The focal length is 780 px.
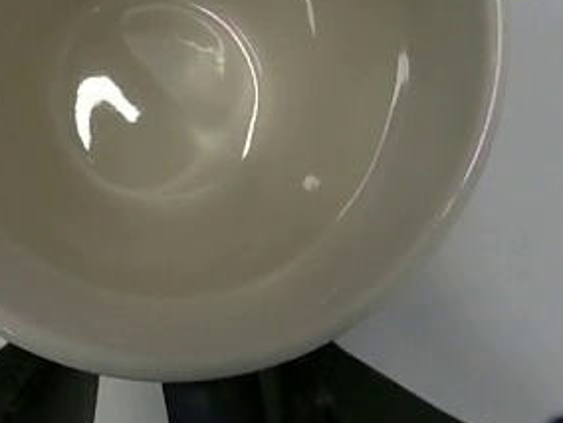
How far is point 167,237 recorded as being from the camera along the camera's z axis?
0.125m

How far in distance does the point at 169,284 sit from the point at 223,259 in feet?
0.036

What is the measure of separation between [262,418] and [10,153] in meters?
0.054

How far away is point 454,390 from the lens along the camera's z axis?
0.207 m

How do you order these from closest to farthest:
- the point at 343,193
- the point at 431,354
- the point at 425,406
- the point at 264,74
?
the point at 425,406 → the point at 343,193 → the point at 264,74 → the point at 431,354

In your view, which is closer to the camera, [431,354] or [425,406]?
[425,406]

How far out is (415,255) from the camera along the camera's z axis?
9.2cm

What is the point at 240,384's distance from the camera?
0.108m

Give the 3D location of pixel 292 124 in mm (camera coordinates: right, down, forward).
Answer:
(2, -15, 131)

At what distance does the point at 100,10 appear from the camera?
0.137 m

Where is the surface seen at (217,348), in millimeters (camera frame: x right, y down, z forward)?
(-8, 16, 91)

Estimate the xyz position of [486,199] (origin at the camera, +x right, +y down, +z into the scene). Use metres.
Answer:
(0.051, -0.003, 0.206)

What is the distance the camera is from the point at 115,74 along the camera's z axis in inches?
5.65

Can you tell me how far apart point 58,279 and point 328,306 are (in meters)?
0.036

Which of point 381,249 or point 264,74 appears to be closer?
point 381,249

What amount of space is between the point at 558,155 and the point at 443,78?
0.389ft

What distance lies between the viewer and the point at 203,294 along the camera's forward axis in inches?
4.15

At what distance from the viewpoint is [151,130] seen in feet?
0.475

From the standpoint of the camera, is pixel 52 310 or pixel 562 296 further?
pixel 562 296

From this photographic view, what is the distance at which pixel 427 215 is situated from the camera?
0.308 ft

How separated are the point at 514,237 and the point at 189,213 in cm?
10.5

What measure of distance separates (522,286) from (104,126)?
11.9cm

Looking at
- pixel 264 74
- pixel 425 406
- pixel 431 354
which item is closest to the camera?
pixel 425 406
